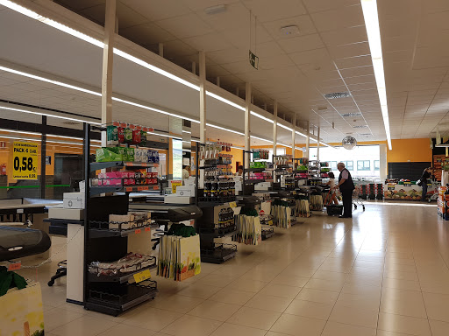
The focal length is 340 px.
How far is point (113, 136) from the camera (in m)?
3.43
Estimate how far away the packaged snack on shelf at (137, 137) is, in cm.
358.3
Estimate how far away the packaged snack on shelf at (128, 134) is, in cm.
350.9
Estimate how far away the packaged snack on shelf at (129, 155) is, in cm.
334.6
